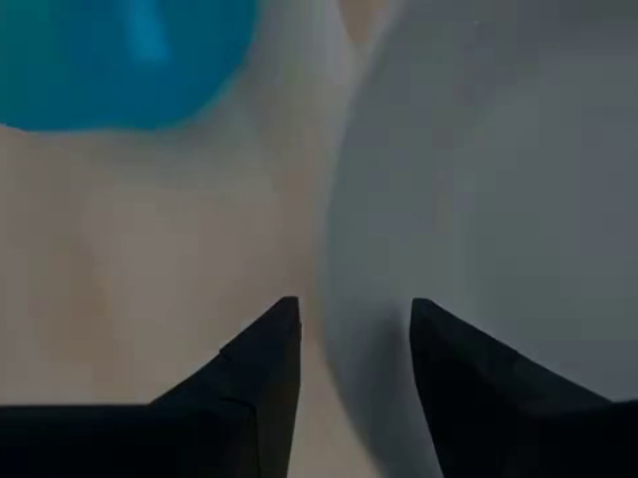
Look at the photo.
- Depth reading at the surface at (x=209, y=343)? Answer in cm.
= 17.0
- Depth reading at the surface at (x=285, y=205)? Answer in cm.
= 16.0
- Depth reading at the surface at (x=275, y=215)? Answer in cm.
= 16.1
